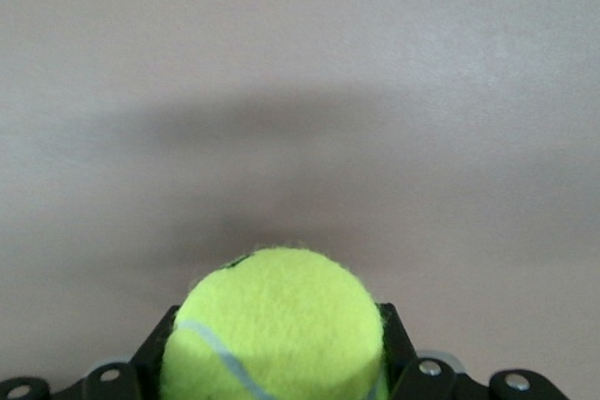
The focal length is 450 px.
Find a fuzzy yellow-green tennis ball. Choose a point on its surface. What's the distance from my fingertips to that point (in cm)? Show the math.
Where the fingertips would meet: pixel (282, 322), depth ≈ 16.4 cm
Fuzzy yellow-green tennis ball: pixel (274, 348), depth ≈ 10.9 cm
Forward = object depth − fingertip depth = 10.9 − 16.4 = -5.5 cm
Right of the fingertips ≈ 0.2 cm
Down from the fingertips ≈ -1.4 cm
Total distance = √(forward² + right² + down²) = √((-5.5)² + 0.2² + (-1.4)²) = 5.7 cm
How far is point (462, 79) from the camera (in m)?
0.273
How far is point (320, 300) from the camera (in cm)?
11.8
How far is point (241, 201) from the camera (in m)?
0.296
